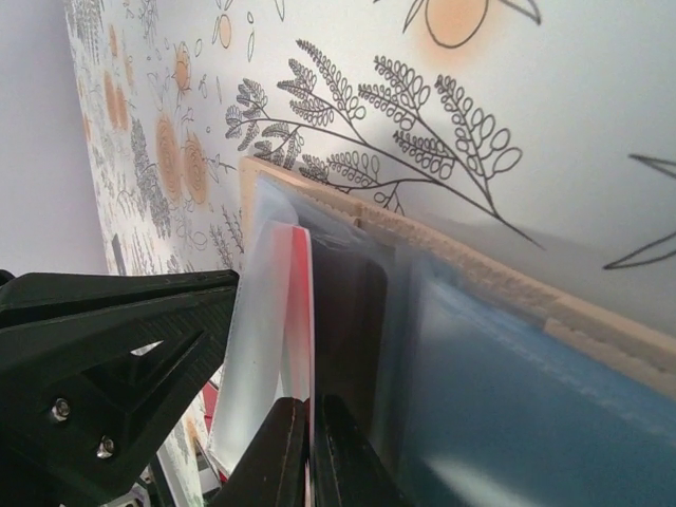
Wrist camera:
Depth to pixel [290, 240], please. I need it in centimetres.
Answer:
around 11.9 cm
Find the distance between pixel [60, 205] and the camera. I need it in centimetres.
Answer:
around 53.1 cm
Find the distance between pixel [205, 220] and the camera. I need it in centimetres.
Answer:
around 18.4 cm
Is the gap between the camera and pixel [259, 193] smaller than 9 cm? Reply YES or NO.
Answer:
NO
camera distance: pixel [376, 433] less than pixel [392, 162]? Reply YES or NO.
Answer:
NO
Depth estimate for pixel [392, 133], please. I need it in centimetres.
Answer:
around 8.3 cm
